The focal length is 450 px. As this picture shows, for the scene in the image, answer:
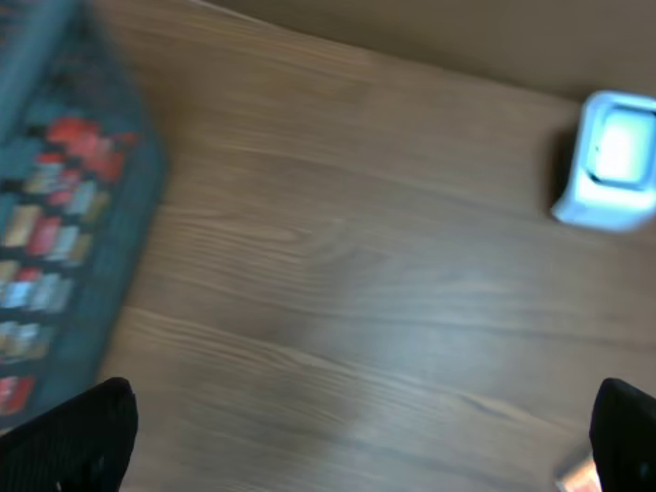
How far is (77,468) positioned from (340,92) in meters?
0.515

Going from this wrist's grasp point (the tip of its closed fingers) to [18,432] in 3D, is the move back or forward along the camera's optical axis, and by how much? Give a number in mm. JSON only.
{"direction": "back", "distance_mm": 20}

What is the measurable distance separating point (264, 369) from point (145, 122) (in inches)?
10.61

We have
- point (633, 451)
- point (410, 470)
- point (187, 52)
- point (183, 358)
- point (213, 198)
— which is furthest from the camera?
point (187, 52)

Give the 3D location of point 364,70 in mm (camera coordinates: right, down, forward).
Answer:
(45, -218, 549)

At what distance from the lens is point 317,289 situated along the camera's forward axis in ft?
1.587

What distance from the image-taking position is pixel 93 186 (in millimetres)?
366

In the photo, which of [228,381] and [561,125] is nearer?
[228,381]

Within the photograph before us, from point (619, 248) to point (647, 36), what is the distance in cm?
22.4

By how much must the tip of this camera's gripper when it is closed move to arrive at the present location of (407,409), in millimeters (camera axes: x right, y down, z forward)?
(77, 134, 357)

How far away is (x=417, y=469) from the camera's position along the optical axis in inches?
17.23

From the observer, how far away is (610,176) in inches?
17.21

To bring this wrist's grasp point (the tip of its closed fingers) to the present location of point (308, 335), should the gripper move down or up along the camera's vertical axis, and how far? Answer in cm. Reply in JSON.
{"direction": "down", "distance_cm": 6.0}

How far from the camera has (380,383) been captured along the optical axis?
0.459 metres

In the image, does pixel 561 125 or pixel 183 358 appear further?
pixel 561 125

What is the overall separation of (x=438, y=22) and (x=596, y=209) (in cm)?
27.1

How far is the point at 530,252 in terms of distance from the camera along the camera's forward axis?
48.9cm

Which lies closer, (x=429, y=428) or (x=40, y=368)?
(x=40, y=368)

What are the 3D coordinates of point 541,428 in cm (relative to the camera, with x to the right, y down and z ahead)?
(22.2, 18.9, 44.3)

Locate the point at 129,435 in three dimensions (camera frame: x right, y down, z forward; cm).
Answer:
(-4.3, 4.1, 9.9)

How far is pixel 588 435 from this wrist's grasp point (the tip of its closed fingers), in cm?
4.7

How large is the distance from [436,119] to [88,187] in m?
0.378

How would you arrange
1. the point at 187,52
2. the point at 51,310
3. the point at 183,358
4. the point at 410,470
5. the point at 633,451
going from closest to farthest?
the point at 633,451
the point at 51,310
the point at 410,470
the point at 183,358
the point at 187,52

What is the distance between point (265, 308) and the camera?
1.575 ft

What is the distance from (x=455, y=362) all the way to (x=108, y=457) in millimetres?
420

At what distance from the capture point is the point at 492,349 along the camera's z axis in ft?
1.523

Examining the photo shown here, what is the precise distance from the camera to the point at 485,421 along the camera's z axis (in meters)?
0.446
